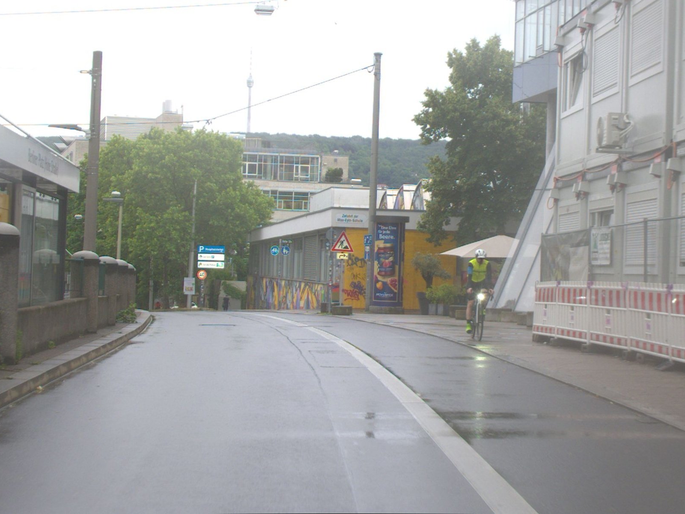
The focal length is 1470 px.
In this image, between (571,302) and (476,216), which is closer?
(571,302)

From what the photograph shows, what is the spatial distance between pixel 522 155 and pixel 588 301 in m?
36.9

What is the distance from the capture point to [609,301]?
22.8m

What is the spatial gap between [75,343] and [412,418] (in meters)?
9.65

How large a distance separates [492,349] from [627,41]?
530cm

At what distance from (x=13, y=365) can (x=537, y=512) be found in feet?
30.6

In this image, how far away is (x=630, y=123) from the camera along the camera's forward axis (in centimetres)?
2163

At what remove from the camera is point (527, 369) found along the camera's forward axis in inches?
760

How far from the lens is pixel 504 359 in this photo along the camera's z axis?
21.4 m

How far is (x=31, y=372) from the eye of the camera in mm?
15718

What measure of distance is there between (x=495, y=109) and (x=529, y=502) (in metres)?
52.9

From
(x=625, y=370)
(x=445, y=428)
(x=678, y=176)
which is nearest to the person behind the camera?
(x=445, y=428)

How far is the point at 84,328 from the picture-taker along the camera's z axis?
917 inches

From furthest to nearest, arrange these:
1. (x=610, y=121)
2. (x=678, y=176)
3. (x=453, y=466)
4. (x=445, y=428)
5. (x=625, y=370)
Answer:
1. (x=610, y=121)
2. (x=678, y=176)
3. (x=625, y=370)
4. (x=445, y=428)
5. (x=453, y=466)

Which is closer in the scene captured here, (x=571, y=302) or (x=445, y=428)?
(x=445, y=428)

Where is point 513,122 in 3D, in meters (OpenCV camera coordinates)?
(7.03, -5.51, 60.44)

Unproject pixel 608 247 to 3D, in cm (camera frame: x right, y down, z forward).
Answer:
(433, -15, 2389)

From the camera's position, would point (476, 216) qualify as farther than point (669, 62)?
Yes

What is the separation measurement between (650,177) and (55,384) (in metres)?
10.0

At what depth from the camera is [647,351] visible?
69.0 ft

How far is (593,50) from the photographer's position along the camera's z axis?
1073 inches

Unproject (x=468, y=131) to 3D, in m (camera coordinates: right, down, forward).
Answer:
(5.32, -5.27, 62.21)

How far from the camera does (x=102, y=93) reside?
100 ft
